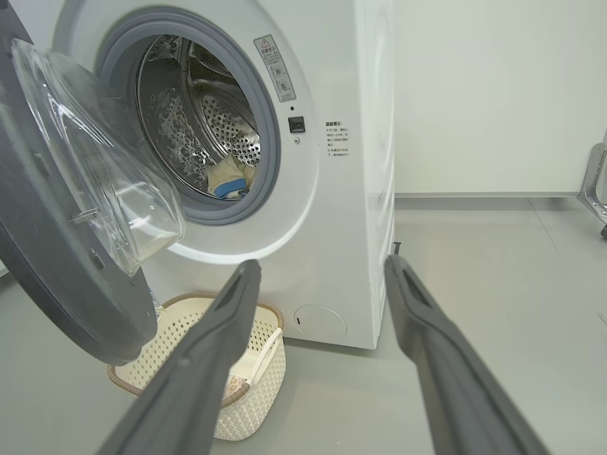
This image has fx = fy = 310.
[INFO] pixel (286, 335) camera range: 67.5 cm
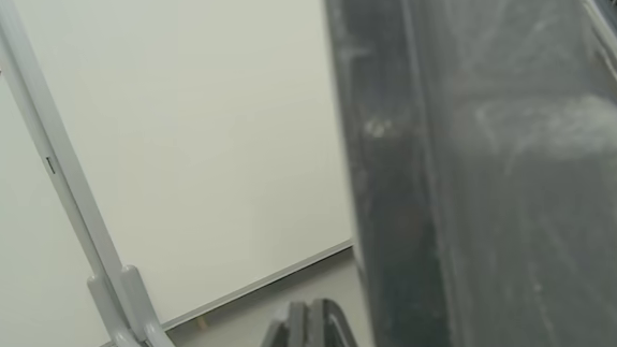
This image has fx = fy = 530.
[INFO] pixel (275, 75) camera range: 133.0 cm
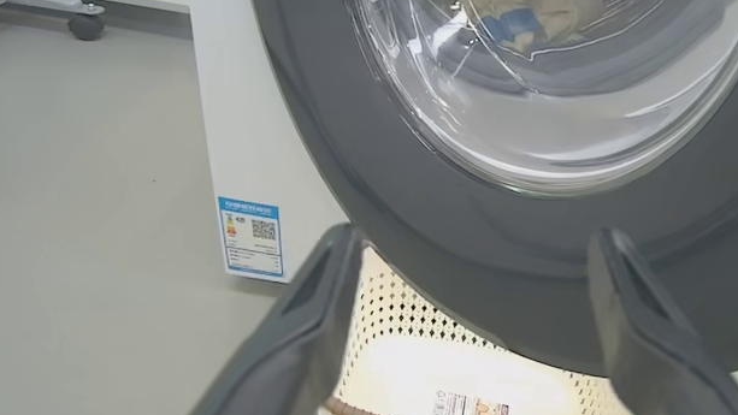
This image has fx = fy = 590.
[INFO] pixel (347, 249) camera range: 10.3 cm
